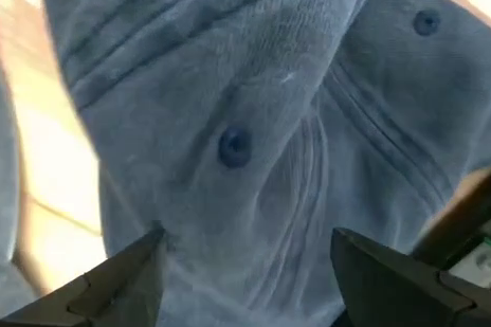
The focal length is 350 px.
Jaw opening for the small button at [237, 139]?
about 0.013 m

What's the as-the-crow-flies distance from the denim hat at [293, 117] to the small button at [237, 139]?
about 0.023 m

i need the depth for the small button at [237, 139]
about 0.135 m

